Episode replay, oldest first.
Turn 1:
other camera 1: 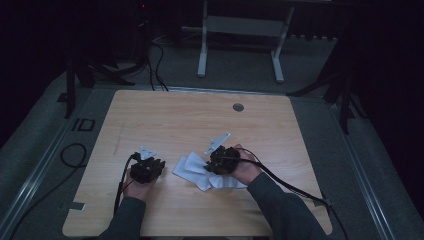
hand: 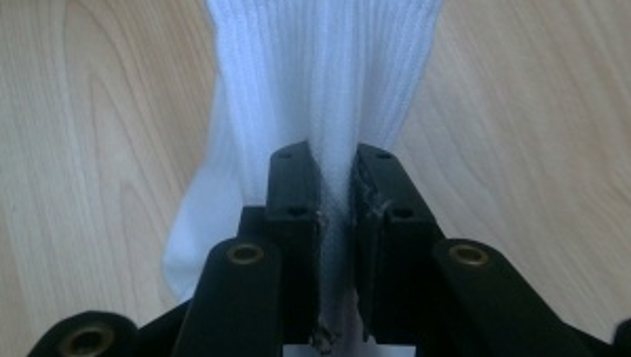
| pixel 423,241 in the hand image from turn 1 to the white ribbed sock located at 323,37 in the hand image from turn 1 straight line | 55 millimetres |
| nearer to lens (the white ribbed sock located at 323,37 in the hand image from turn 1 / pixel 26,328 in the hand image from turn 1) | the white ribbed sock located at 323,37 in the hand image from turn 1 |
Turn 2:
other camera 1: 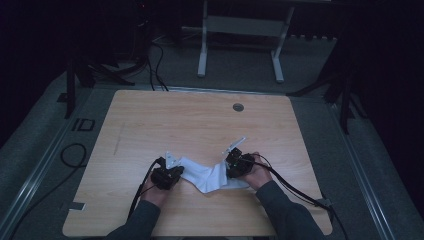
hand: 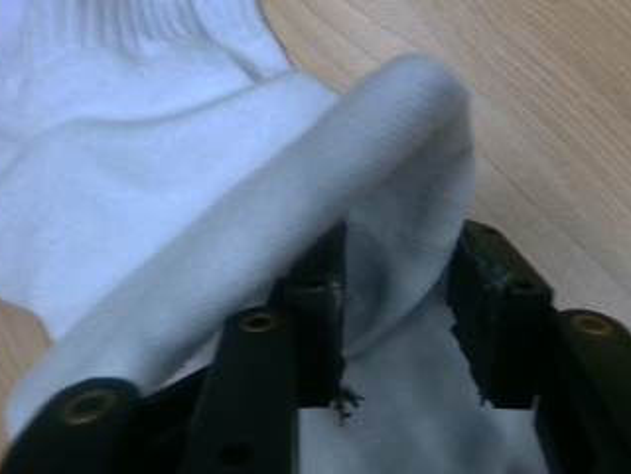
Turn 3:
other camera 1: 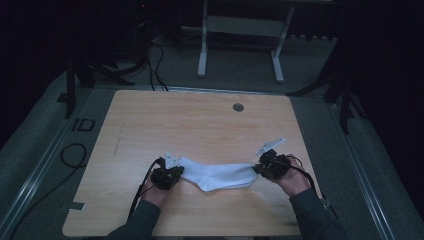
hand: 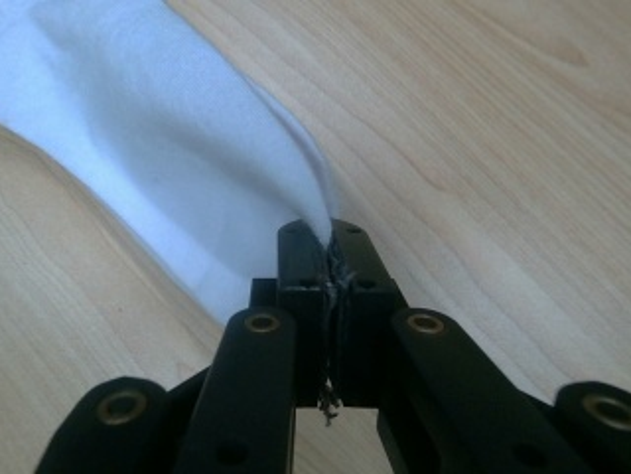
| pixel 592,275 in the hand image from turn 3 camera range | 191 millimetres |
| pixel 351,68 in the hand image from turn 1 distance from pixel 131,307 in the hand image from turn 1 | 119 millimetres |
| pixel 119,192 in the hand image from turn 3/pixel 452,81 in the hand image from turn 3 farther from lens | pixel 452,81 in the hand image from turn 3 |
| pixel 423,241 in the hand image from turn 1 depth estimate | 78 millimetres |
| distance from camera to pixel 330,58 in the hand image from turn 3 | 195 millimetres |
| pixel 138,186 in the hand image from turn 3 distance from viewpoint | 169 millimetres |
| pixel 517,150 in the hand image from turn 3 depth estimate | 198 millimetres |
